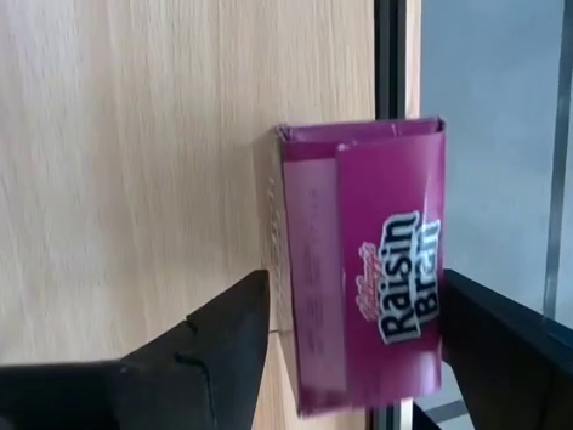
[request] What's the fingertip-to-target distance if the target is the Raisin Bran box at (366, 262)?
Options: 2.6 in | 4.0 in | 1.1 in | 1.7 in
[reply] 1.1 in
